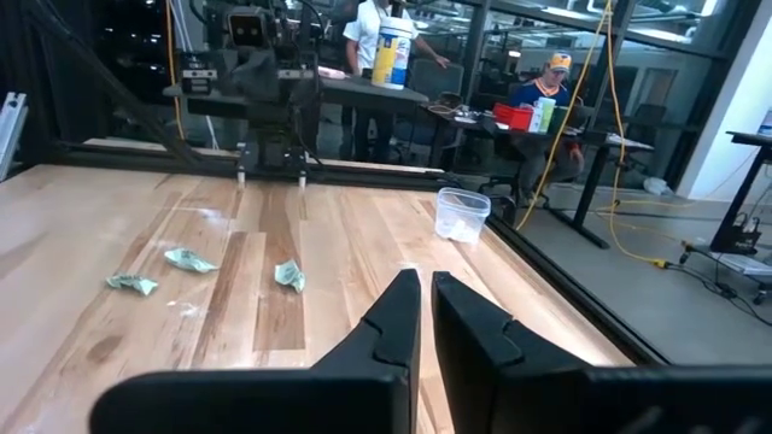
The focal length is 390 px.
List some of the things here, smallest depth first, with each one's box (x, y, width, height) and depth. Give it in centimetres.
crumpled green paper: [106, 274, 52, 23]; 37.7 cm
crumpled green paper: [275, 259, 30, 34]; 43.2 cm
crumpled green paper: [164, 248, 54, 26]; 43.4 cm
clear plastic container: [435, 188, 56, 56]; 60.1 cm
black desk: [163, 77, 265, 42]; 131.0 cm
yellow white wipes canister: [372, 17, 42, 72]; 136.0 cm
red plastic bin: [493, 104, 40, 26]; 275.0 cm
black desk: [710, 131, 62, 122]; 307.5 cm

